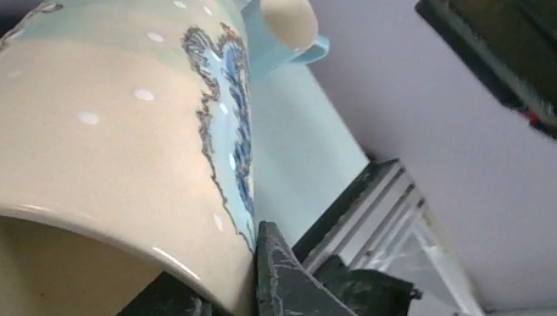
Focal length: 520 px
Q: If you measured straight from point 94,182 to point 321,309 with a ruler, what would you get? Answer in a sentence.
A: The estimated distance from point 321,309 to point 94,182 is 4.3 cm.
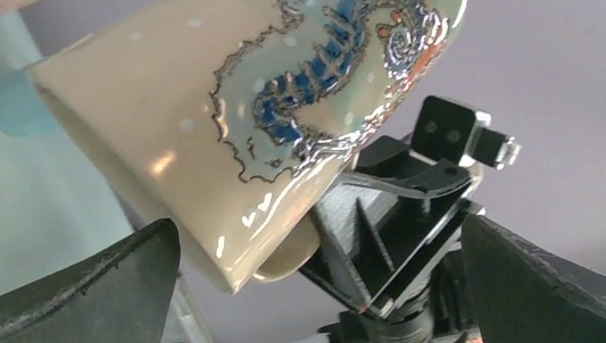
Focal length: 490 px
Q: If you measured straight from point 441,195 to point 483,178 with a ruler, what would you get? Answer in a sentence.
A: The estimated distance from point 483,178 to point 441,195 is 49.7 cm.
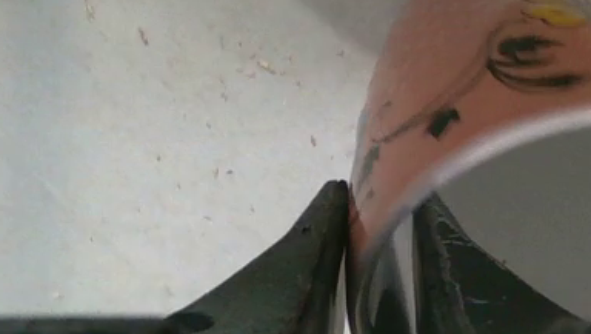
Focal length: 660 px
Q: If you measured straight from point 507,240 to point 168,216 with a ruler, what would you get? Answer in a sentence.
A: The estimated distance from point 168,216 to point 507,240 is 12.9 cm.
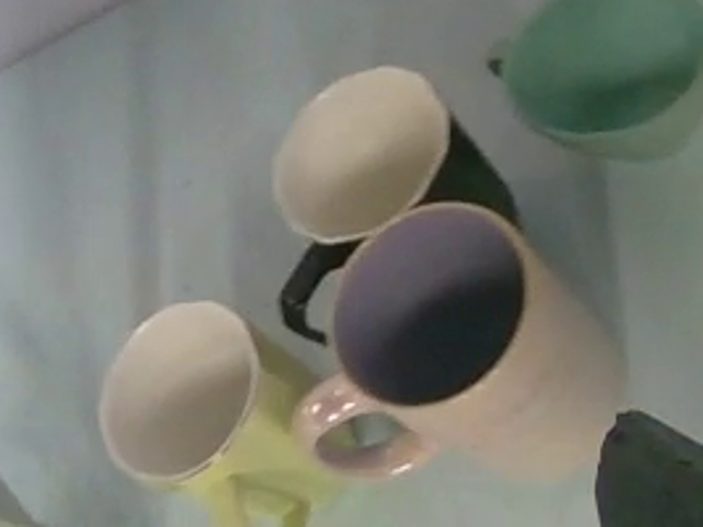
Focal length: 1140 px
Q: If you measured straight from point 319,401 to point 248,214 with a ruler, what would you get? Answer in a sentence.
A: The estimated distance from point 248,214 to point 319,401 is 21.9 cm.
